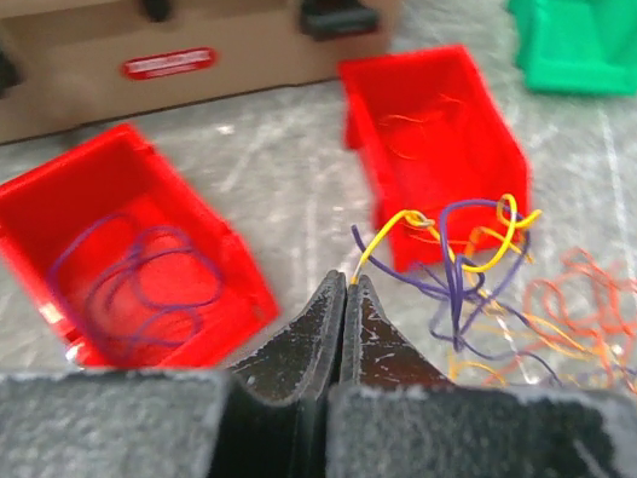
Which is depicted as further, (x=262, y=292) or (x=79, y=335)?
(x=262, y=292)

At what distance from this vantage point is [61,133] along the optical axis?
1.637ft

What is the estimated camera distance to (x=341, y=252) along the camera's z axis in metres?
0.447

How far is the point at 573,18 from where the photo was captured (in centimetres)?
58.0

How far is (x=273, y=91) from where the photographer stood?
1.729 ft

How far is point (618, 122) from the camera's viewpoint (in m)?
0.513

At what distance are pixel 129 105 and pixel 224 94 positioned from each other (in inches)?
3.35

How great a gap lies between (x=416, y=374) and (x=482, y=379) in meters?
0.350

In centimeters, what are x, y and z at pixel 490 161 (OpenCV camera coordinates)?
(14.9, -6.7, 43.8)

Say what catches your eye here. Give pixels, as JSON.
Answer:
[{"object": "yellow cable", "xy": [378, 237]}]

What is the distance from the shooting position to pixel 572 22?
0.577 meters

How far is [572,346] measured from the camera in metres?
0.409

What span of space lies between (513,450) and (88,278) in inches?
17.40

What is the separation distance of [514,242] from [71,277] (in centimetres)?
36.0

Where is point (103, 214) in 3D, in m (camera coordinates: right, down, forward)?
(-0.175, -0.020, 0.448)

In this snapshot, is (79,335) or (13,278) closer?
(79,335)

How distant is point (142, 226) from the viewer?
0.451 m

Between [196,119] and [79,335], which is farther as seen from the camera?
[196,119]
